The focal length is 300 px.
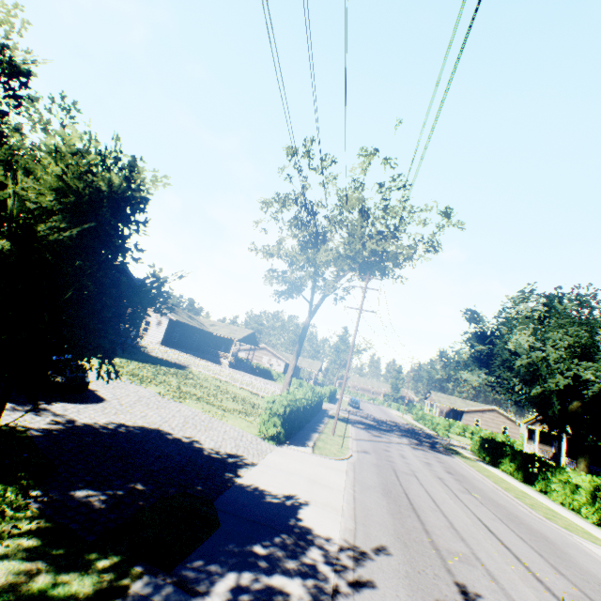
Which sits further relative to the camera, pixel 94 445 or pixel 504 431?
pixel 504 431

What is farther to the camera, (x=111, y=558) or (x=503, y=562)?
(x=503, y=562)

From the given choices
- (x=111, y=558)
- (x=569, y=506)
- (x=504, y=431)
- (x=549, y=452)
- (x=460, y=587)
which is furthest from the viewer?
(x=504, y=431)

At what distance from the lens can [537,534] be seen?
11562mm

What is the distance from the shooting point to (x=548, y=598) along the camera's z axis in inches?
285

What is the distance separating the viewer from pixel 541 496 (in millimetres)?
18656

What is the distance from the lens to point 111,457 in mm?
7848

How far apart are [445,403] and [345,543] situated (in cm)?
6375

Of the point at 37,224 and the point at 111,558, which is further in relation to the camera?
the point at 111,558

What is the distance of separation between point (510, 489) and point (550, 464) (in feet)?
14.2

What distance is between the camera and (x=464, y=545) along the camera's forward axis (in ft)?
29.3

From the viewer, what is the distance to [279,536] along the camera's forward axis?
666cm

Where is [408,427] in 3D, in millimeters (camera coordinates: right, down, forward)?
(14581, 17255, 40750)

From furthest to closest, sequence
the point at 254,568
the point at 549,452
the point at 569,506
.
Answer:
the point at 549,452 → the point at 569,506 → the point at 254,568

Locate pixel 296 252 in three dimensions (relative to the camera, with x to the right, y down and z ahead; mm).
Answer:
(-380, -4353, 27047)

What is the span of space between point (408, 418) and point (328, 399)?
24328 mm

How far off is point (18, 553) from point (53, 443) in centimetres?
373

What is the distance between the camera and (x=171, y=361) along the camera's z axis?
31.6 metres

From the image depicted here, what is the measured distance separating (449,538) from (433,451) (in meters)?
19.1

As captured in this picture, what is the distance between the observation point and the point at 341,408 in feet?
136

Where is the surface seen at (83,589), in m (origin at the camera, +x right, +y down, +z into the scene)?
(-2.98, 3.95, 4.11)

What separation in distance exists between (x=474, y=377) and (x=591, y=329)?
25.4ft

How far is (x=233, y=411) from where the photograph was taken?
62.0 feet
